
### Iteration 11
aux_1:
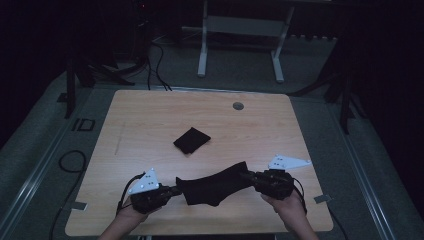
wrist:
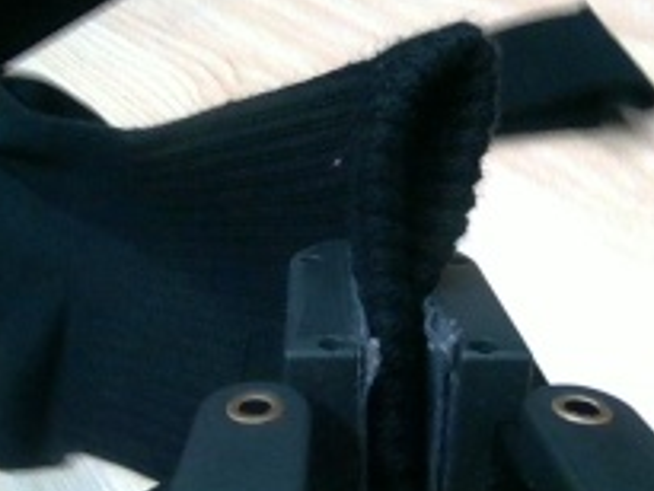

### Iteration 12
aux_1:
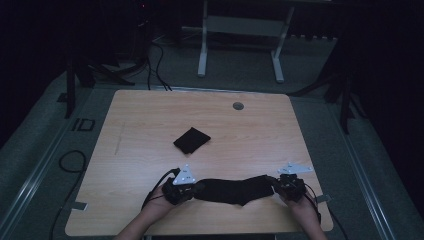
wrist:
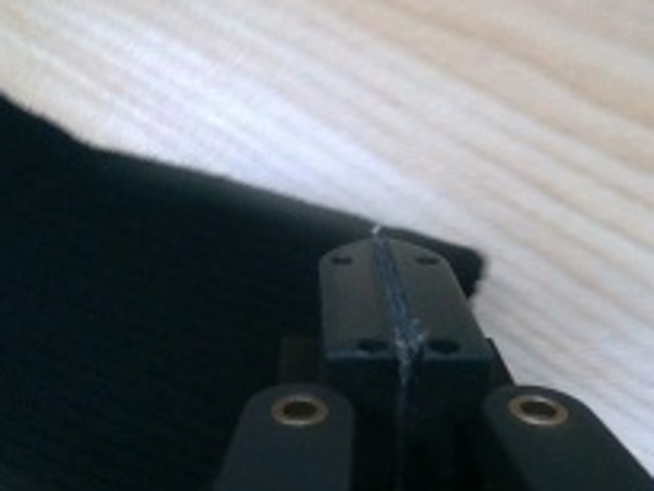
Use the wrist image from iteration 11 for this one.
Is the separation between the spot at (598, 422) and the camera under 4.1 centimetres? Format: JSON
{"result": false}
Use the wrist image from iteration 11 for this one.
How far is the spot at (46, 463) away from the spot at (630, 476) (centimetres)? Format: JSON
{"result_cm": 25.6}
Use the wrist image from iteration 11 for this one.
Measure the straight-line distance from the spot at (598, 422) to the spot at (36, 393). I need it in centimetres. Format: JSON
{"result_cm": 21.8}
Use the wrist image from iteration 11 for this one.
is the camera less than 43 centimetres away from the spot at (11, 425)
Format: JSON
{"result": true}
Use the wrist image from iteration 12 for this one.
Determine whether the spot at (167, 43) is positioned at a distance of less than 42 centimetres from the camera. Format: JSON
{"result": true}
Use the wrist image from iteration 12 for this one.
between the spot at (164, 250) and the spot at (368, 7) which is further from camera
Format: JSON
{"result": "spot at (368, 7)"}
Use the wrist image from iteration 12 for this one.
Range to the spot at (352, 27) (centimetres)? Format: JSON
{"result_cm": 17.6}
